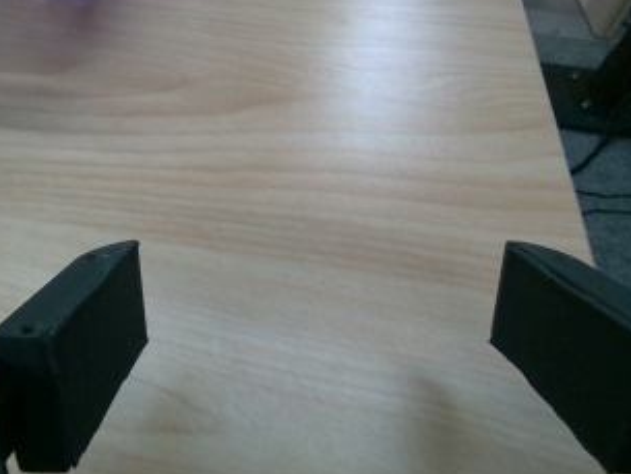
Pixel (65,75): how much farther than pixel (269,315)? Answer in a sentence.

From the viewpoint, pixel (65,75) is farther than pixel (269,315) by approximately 55 mm.

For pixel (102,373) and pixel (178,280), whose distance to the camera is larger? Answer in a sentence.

Comparing pixel (102,373) with pixel (178,280), the object at greater depth is pixel (178,280).

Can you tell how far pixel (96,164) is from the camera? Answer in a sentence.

By my estimate, pixel (96,164) is 154 mm from the camera.

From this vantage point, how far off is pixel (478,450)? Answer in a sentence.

The estimated depth of pixel (478,450) from the camera is 112 mm.

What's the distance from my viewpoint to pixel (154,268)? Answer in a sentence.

Pixel (154,268) appears at a camera distance of 132 mm.

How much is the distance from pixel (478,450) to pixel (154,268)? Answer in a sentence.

Measured in 3D, the distance from pixel (478,450) to pixel (154,268) is 100 mm.

